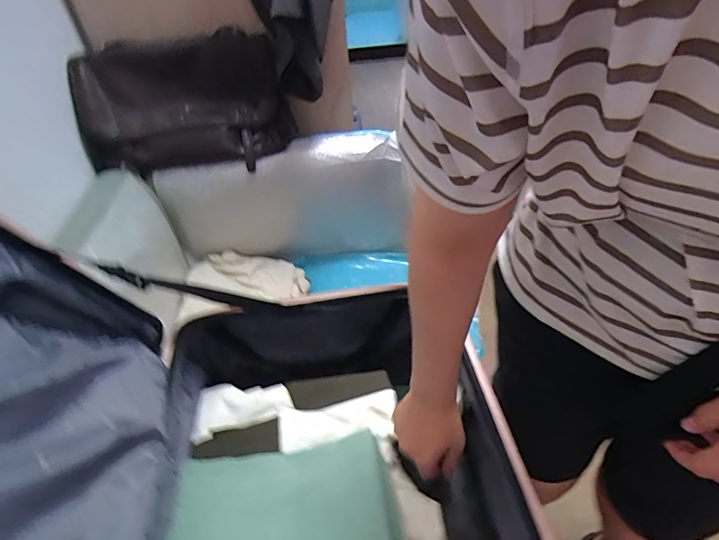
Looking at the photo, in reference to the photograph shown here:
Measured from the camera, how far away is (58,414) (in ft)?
1.288

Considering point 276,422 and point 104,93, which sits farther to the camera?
point 104,93

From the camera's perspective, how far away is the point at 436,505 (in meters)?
0.499

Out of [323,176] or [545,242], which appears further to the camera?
[323,176]

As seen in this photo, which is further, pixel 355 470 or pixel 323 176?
pixel 323 176

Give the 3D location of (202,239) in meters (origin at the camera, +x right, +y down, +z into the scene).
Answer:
(-0.336, -0.064, 0.890)

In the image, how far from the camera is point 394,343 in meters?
0.701

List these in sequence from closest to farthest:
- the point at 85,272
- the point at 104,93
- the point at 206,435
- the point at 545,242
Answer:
the point at 545,242 → the point at 85,272 → the point at 206,435 → the point at 104,93

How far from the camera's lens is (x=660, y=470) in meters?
0.520

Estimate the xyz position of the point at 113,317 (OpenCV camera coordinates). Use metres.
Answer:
(-0.319, 0.062, 0.540)

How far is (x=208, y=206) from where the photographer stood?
2.811ft

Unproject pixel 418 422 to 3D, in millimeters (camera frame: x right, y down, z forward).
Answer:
(71, 182, 499)

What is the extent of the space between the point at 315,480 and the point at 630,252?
432mm

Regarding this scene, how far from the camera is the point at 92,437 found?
1.305ft

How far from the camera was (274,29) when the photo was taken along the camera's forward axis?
73.0 cm

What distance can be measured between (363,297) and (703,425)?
41.2 centimetres

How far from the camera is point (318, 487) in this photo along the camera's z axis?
0.516 meters

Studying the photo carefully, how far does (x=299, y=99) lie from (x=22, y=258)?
569 mm

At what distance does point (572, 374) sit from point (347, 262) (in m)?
0.546

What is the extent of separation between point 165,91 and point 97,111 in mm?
126

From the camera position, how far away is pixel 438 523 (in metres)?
0.485

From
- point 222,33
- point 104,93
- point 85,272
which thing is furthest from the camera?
point 222,33

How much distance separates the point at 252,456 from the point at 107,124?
2.151 feet
